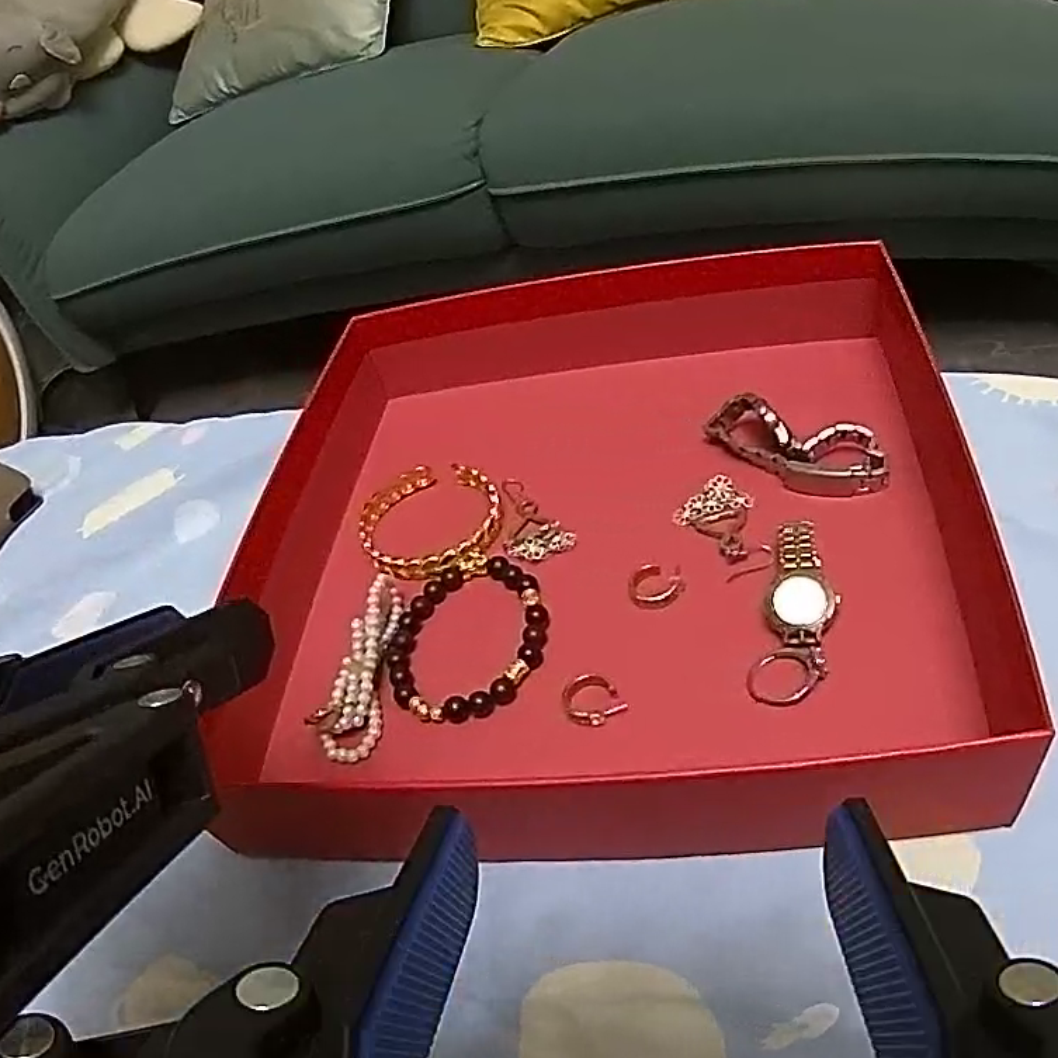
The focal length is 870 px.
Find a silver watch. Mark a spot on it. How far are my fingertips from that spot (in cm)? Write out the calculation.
Where the fingertips would meet: at (654, 831), depth ≈ 12.9 cm
Silver watch: at (793, 446), depth ≈ 31.4 cm
Forward = object depth - fingertip depth = 31.4 - 12.9 = 18.5 cm
Right of the fingertips ≈ 5.3 cm
Down from the fingertips ≈ -9.1 cm
Distance = √(forward² + right² + down²) = √(18.5² + 5.3² + (-9.1)²) = 21.3 cm
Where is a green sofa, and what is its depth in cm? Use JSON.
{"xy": [787, 120], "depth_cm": 71.6}
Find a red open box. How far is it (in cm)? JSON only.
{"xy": [630, 797], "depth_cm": 20.0}
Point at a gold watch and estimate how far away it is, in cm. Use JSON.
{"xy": [797, 597], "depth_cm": 26.8}
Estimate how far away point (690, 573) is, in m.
0.298
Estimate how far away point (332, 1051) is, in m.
0.072
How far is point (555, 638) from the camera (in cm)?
29.0
